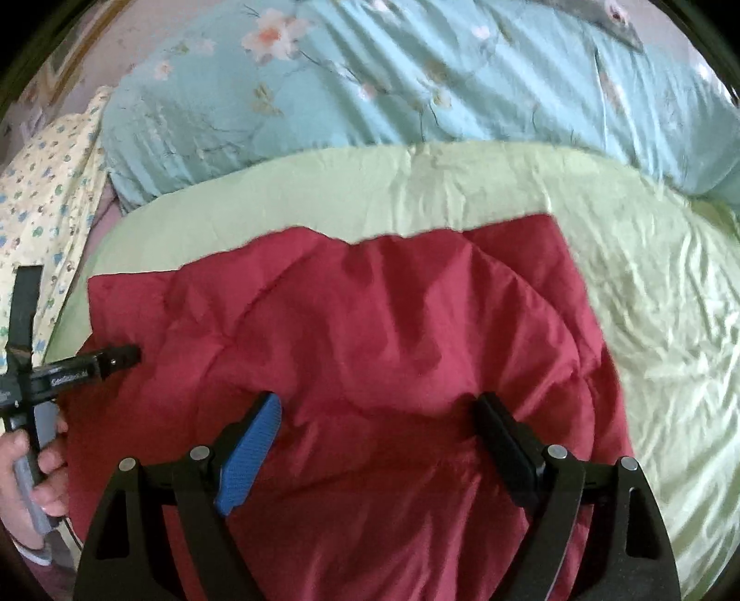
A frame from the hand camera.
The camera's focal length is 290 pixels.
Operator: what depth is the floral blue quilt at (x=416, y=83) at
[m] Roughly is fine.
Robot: 0.29 m
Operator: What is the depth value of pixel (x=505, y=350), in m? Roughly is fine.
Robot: 0.11 m
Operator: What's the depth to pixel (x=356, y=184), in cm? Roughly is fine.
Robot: 35 cm
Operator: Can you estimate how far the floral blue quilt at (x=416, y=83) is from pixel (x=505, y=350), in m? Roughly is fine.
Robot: 0.38 m
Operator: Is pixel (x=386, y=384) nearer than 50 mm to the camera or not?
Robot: no
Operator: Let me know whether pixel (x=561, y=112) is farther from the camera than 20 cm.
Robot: yes
